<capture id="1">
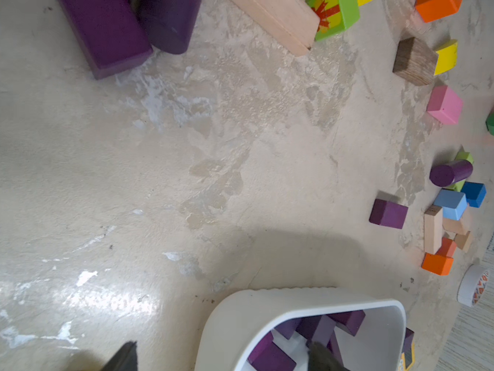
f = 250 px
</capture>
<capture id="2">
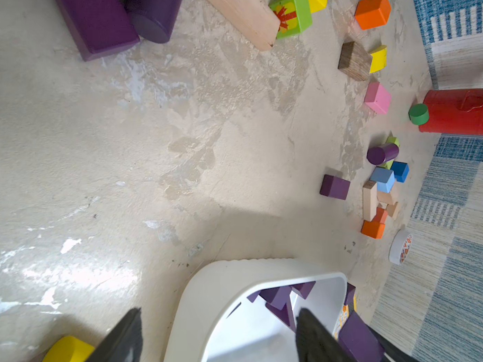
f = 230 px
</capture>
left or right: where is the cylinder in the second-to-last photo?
left

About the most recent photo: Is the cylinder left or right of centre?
left

